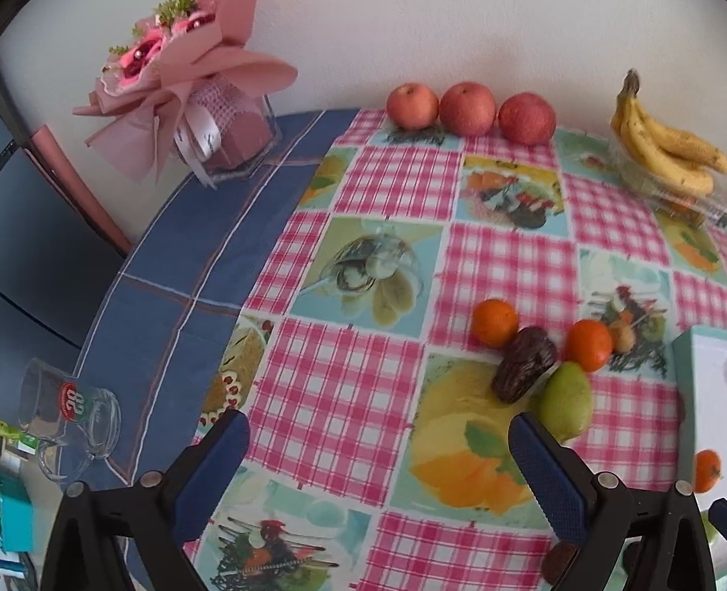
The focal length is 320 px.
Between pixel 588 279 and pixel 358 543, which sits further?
pixel 588 279

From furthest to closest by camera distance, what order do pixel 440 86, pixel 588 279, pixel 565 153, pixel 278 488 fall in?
pixel 440 86, pixel 565 153, pixel 588 279, pixel 278 488

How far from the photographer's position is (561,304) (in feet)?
0.732

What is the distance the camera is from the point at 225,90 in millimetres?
274

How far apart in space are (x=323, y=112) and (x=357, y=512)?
0.551 meters

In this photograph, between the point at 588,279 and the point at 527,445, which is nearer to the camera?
the point at 527,445

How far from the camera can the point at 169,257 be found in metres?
0.357

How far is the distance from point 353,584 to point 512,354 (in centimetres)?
19.1

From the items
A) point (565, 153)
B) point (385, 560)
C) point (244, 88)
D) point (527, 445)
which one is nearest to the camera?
point (527, 445)

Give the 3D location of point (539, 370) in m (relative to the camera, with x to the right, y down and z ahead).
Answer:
(0.114, 0.047, 0.177)

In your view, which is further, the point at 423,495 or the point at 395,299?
the point at 395,299

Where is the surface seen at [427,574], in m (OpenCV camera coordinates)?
(0.040, 0.181, 0.141)

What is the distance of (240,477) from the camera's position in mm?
201

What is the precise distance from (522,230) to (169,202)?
509 mm

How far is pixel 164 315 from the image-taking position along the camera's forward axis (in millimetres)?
306

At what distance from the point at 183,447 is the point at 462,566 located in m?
0.243

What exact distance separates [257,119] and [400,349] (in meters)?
0.383

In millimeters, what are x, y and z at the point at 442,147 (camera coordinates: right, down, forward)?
(95, -185, 352)

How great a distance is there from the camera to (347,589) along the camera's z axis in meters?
0.140

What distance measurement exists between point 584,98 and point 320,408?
0.516 metres

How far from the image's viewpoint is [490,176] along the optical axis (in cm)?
30.7

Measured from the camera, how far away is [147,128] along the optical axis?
0.275 metres

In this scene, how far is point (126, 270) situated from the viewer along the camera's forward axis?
374mm
